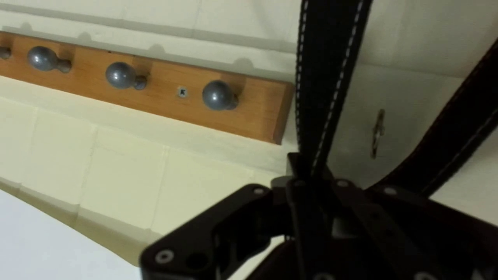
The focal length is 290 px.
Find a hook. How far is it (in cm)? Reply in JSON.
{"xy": [377, 134], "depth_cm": 18.4}
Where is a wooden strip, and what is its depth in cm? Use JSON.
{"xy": [167, 90], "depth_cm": 22.3}
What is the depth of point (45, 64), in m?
0.231
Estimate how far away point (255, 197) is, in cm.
11.4
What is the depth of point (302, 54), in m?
0.129
